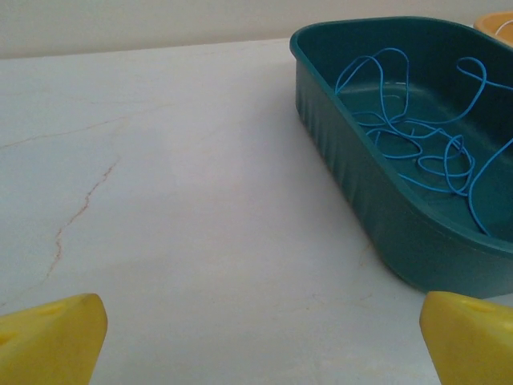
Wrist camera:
Query: Along the approach direction, how far must the gripper still advance to reach the dark teal tray at pixel 422,232? [cm] Number only.
Result: 4.7
Query: the move, not forward, that aims the claw at the orange plastic tray at pixel 494,24? [cm] Number only. Positive means right and down.
Result: (+22.0, -8.7)
Query: how far do I still have to push forward to be even with the orange plastic tray at pixel 494,24
[cm] Number only.
Result: 26.6
Query: So is the dark teal tray at pixel 422,232 left of the fingers, or right of them?
Result: right
